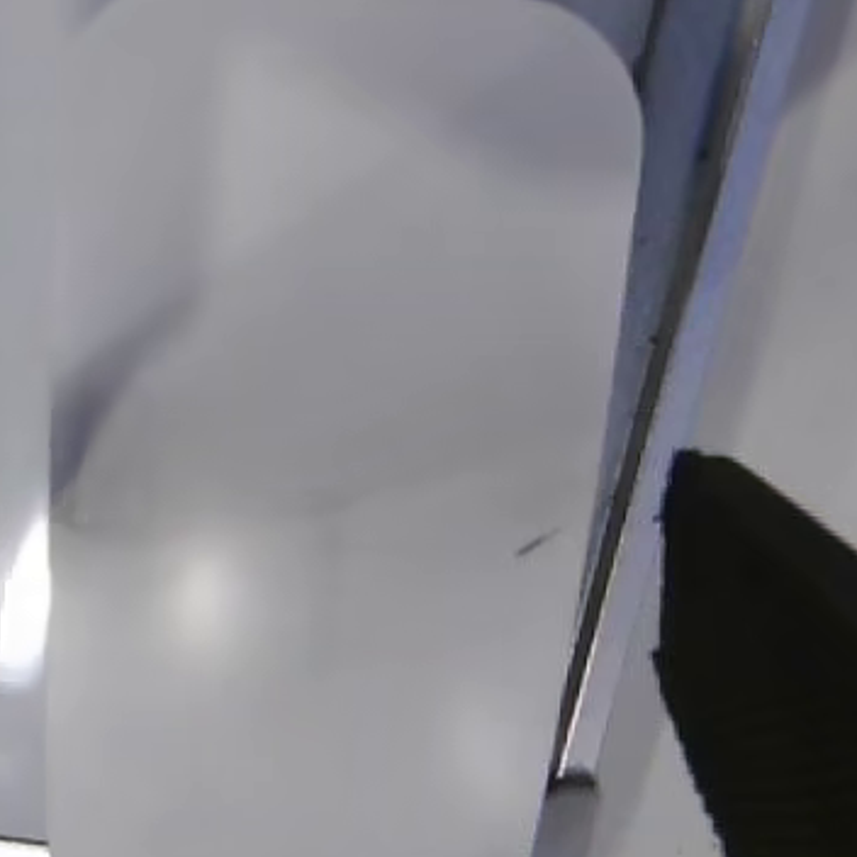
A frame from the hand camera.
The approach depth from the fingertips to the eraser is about 1.9 cm.
